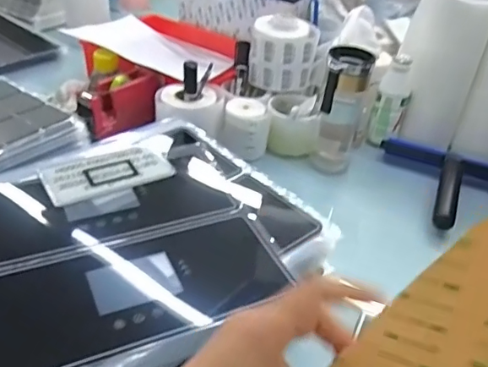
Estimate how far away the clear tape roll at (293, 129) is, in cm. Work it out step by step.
Edge pixels: (293, 94), (293, 156)
Actual span ≈ 10.0 cm
Span in the image = 156 - 94 = 62 px
Focal length ≈ 520 px
Distance = focal length · actual span / span in the image = 520 · 10.0 / 62 = 83.9 cm
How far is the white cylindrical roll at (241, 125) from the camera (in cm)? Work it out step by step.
Edge pixels: (247, 97), (247, 161)
Actual span ≈ 9.7 cm
Span in the image = 161 - 97 = 64 px
Distance = focal length · actual span / span in the image = 520 · 9.7 / 64 = 78.8 cm
